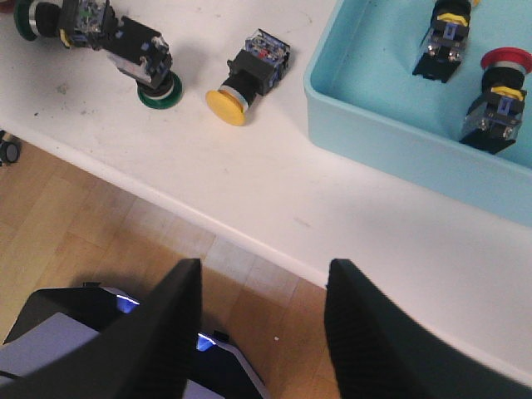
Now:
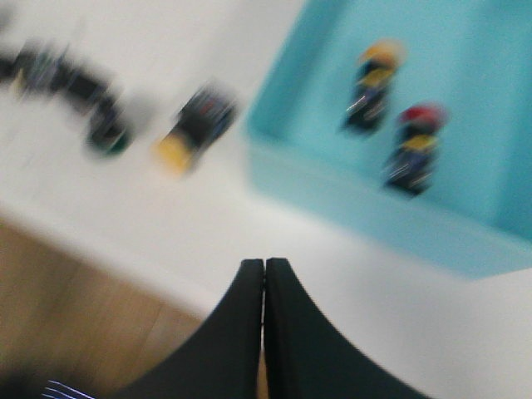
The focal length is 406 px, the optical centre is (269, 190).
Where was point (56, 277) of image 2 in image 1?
[116, 209]
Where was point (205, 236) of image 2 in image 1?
[268, 187]
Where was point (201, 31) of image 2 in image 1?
out of view
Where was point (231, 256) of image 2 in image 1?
[294, 208]
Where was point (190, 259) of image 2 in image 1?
[253, 210]
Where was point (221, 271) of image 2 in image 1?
[284, 223]
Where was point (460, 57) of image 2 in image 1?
out of view
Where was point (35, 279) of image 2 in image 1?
[98, 211]
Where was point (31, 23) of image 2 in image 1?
out of view
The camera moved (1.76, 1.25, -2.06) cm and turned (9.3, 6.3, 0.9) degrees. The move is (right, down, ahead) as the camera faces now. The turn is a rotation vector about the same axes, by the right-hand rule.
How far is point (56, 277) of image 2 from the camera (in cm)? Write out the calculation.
In image 1: (116, 209)
Lens distortion: small
Without the rotation = (116, 209) rotated by (-9.3, -6.3, -0.9) degrees = (59, 282)
Parallax in y = 282 − 277 = 5 px, too small to triangulate
Estimated depth ≈ 105.3 cm
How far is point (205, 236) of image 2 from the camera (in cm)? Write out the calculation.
In image 1: (268, 187)
Lens distortion: small
Without the rotation = (268, 187) rotated by (-9.3, -6.3, -0.9) degrees = (223, 254)
Parallax in x = 223 − 205 = 18 px
Pixels from centre = 223 − 269 = -46 px
Depth = (focal length × move right − pixels from centre × move ahead) ÷ parallax = (406 × 1.76 − (-46) × (-2.06)) ÷ 18 = (714.56 − 94.76) ÷ 18 = 619.8 ÷ 18 = 34.4 cm
